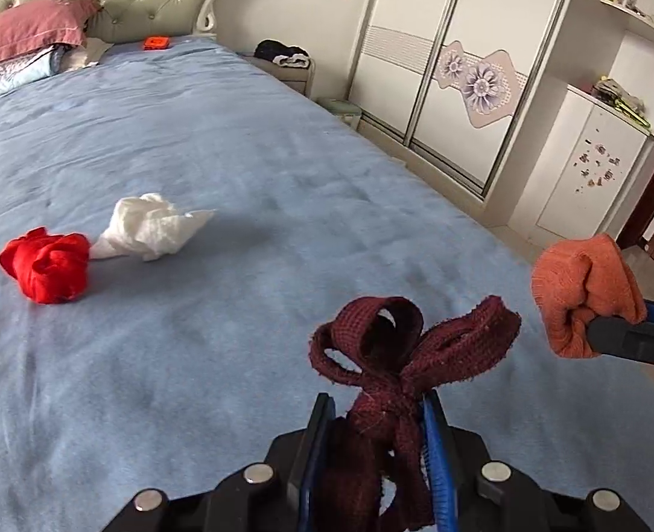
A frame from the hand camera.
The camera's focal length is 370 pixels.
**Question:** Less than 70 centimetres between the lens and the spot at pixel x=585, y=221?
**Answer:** No

